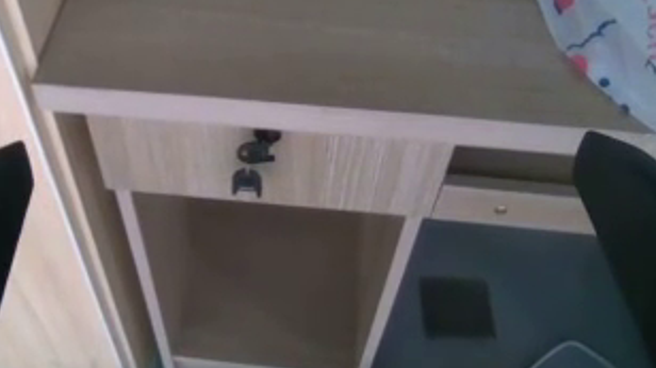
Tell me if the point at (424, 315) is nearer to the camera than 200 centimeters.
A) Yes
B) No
A
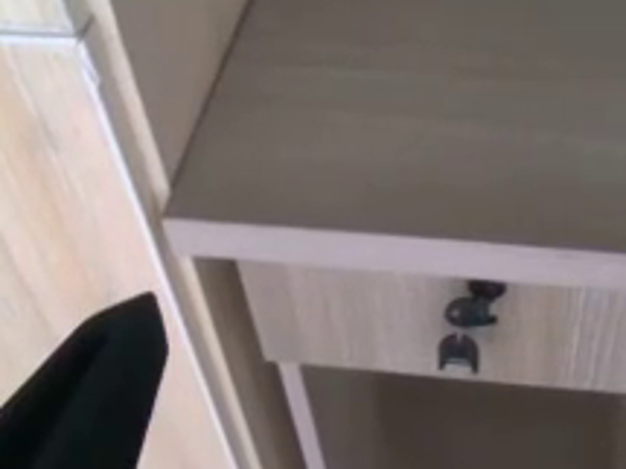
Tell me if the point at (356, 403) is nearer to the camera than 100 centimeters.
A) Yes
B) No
A
